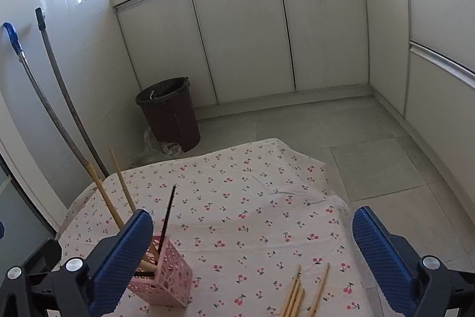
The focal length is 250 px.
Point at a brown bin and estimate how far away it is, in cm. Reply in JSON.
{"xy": [168, 114], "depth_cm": 99.7}
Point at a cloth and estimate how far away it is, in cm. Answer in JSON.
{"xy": [241, 206], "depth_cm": 43.7}
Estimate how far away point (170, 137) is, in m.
1.057
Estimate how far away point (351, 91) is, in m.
1.233
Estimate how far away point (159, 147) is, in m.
1.037
